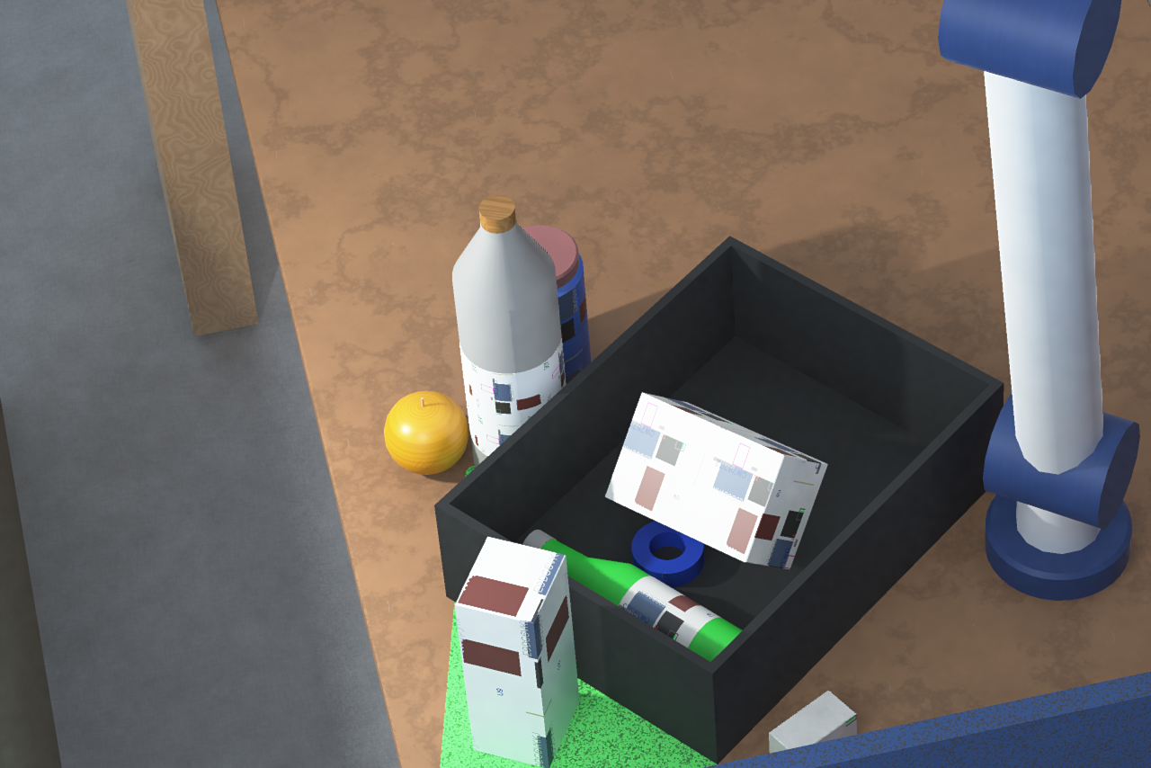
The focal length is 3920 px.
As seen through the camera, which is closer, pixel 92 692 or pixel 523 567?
pixel 523 567

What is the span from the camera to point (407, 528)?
3.448 meters

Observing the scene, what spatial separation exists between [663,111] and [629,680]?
736 millimetres

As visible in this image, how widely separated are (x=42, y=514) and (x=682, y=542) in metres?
1.362

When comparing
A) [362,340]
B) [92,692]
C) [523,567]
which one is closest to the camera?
[523,567]

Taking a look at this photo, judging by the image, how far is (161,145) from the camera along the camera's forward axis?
14.777ft

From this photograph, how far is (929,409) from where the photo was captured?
344.3cm

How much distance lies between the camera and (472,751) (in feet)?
10.744

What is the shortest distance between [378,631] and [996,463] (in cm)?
55.0

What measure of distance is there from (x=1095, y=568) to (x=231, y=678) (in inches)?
52.95

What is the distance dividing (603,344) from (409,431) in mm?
236

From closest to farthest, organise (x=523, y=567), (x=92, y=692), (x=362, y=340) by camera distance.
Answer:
(x=523, y=567) → (x=362, y=340) → (x=92, y=692)

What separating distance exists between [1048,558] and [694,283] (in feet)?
1.322

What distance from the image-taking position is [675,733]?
3265 millimetres

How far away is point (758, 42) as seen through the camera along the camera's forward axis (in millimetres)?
3852

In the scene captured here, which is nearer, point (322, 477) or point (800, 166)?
point (800, 166)

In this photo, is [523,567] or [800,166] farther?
[800,166]

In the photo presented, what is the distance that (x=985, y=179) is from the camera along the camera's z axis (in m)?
3.703

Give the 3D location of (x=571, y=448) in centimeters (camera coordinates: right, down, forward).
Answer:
(-0.4, 5.6, 343.0)

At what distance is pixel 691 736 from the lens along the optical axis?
127.96 inches

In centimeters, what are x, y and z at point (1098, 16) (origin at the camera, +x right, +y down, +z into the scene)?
(37.1, -26.1, 278.4)

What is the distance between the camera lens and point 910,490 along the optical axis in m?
3.307

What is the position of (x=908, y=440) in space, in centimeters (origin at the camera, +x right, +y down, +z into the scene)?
(29.6, 5.0, 347.9)
